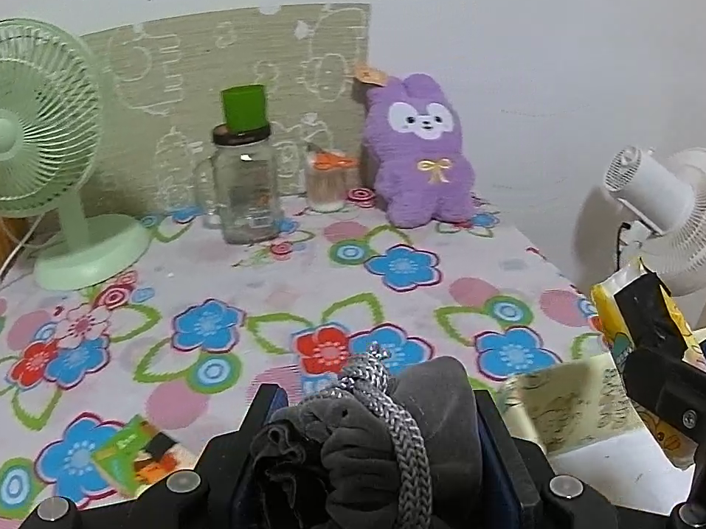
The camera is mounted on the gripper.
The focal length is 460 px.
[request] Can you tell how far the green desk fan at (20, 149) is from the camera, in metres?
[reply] 0.329
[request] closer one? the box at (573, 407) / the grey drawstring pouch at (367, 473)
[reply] grey drawstring pouch
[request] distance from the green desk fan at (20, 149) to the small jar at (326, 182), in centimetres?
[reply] 38.9
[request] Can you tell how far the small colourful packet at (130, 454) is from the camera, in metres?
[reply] 0.262
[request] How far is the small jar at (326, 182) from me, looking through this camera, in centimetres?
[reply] 59.9
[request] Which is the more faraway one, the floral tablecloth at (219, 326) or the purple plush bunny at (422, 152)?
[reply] purple plush bunny
